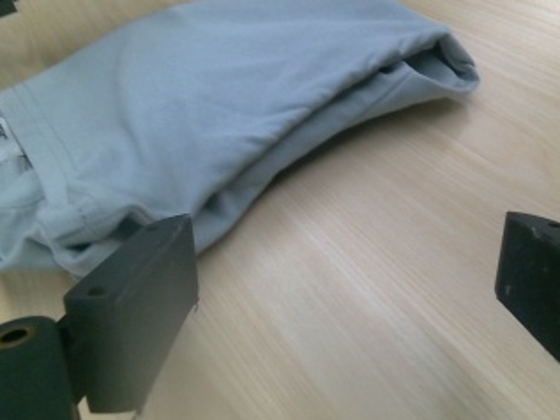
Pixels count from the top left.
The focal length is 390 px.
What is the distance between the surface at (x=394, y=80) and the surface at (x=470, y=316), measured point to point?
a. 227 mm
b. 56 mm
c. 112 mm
c
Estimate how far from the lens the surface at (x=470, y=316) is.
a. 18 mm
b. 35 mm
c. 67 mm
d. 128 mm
d
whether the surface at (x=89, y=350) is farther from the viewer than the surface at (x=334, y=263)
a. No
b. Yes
a
